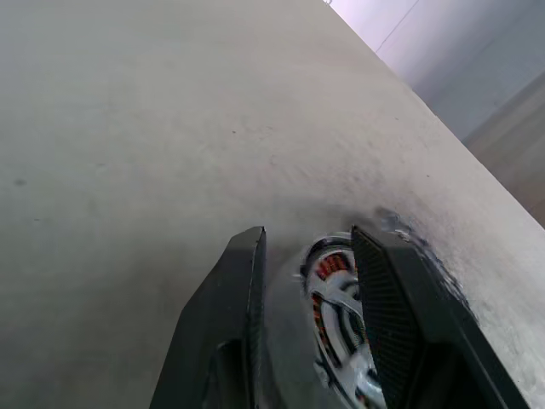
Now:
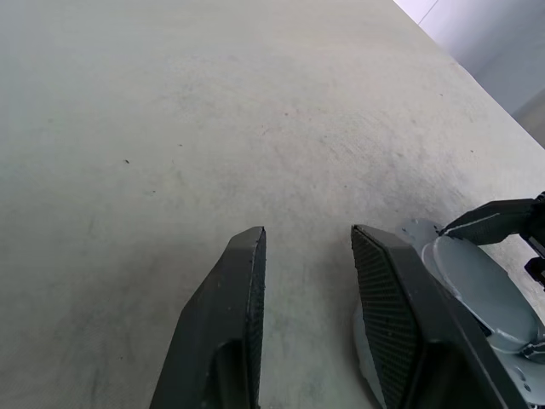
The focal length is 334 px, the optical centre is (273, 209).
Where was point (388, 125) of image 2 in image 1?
[345, 148]
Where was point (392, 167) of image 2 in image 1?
[349, 191]
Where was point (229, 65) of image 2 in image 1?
[174, 77]
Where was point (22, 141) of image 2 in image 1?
out of view
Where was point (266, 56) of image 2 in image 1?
[217, 71]
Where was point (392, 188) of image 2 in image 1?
[349, 214]
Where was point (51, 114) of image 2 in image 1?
out of view
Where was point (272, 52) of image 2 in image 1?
[224, 67]
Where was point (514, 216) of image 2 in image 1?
moved
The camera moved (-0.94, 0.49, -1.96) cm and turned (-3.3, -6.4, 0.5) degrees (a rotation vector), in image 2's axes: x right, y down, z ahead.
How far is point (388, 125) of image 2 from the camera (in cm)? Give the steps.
In image 1: (345, 148)
Lens distortion: small
With the camera's turn undone = (345, 148) rotated by (3.3, 6.4, -0.5) degrees = (386, 125)
Parallax in x = 386 - 388 = -2 px, too small to triangulate
Depth ~ 27.3 cm
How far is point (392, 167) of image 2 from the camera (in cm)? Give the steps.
In image 1: (349, 191)
Lens distortion: small
With the camera's turn undone = (349, 191) rotated by (3.3, 6.4, -0.5) degrees = (390, 170)
Parallax in y = 170 - 167 = 3 px, too small to triangulate
Depth ~ 23.9 cm
